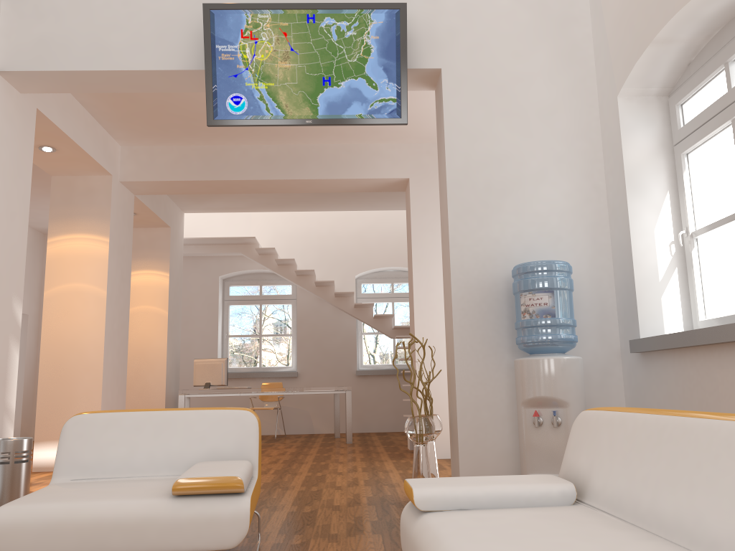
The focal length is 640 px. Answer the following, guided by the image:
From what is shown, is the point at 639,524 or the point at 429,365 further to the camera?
the point at 429,365

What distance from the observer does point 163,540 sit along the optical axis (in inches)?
91.1

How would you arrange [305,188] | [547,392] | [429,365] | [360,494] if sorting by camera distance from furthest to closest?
[305,188], [429,365], [360,494], [547,392]

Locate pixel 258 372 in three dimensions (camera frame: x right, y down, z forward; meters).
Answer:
(-1.77, 1.59, 10.39)

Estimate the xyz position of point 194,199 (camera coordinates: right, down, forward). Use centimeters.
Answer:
(-243, -107, 894)

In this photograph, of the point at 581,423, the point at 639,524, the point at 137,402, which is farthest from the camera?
the point at 137,402

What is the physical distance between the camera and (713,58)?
3.74 m

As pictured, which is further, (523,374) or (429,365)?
(429,365)

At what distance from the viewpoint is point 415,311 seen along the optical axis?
6740 mm

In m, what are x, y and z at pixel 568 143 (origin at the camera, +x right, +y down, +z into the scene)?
(1.43, -0.93, 4.51)

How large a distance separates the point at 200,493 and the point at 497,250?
2.67 metres

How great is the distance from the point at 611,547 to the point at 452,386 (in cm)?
284

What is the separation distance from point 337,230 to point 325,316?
1.50 metres

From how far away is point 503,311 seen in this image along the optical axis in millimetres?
4288

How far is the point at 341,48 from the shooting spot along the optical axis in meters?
4.37

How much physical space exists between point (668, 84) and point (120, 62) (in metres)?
3.75

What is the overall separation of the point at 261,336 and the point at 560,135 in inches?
292

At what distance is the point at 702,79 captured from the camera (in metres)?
3.82

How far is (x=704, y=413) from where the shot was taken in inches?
64.9

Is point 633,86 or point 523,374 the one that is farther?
point 633,86

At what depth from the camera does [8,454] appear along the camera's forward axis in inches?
173

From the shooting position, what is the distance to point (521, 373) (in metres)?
3.89

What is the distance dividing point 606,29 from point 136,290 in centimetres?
674
